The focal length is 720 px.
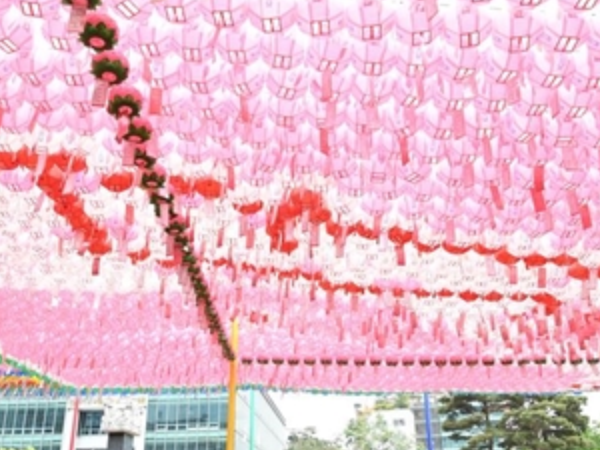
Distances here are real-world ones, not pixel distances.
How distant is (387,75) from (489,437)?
2745cm

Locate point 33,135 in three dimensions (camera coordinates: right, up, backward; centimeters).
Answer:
(-214, 72, -584)

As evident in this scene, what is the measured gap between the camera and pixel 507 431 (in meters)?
29.2

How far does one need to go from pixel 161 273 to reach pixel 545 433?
80.2ft

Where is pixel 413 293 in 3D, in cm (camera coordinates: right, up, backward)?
(149, -90, -947)

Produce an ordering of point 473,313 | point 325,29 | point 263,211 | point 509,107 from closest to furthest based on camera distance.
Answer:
point 325,29, point 509,107, point 263,211, point 473,313

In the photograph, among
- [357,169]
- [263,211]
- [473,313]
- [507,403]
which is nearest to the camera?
[357,169]

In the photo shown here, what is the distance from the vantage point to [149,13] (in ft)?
14.1

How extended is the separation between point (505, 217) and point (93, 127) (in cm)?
386

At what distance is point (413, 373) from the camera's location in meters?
12.6

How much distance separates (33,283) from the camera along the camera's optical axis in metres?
9.10

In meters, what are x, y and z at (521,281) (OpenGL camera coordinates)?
(2.89, -0.74, -9.39)

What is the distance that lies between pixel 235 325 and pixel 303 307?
1.04 metres

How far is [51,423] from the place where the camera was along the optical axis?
44.3 m

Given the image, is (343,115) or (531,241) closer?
(343,115)

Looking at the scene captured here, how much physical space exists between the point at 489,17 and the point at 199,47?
1723 mm

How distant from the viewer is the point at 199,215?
7133mm

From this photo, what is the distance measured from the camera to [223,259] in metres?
8.26

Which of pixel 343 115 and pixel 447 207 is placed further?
pixel 447 207

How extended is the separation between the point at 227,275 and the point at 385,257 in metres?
1.93

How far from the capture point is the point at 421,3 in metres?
3.92

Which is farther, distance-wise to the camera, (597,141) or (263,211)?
(263,211)

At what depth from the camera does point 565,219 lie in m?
6.98
